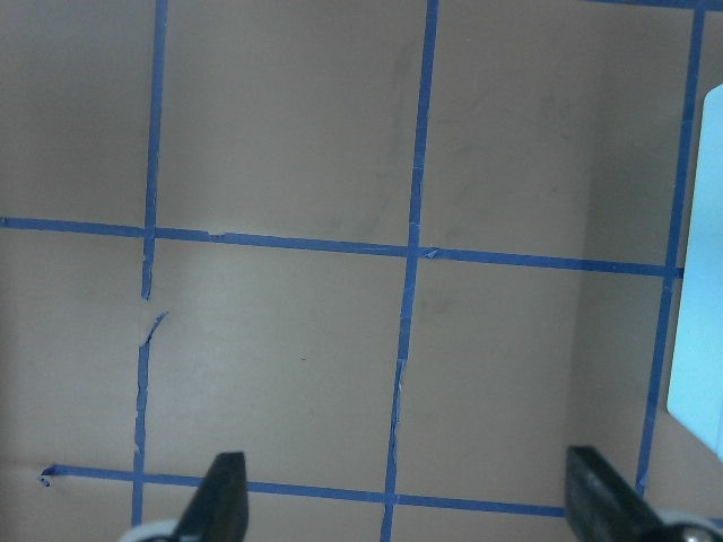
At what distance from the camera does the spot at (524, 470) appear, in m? 0.506 metres
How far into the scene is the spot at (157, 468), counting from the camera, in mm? 512 millimetres
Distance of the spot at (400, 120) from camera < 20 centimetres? no
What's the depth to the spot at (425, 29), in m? 0.470 metres
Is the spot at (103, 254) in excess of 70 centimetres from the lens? no
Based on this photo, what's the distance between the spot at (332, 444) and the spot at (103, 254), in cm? 28.4 centimetres
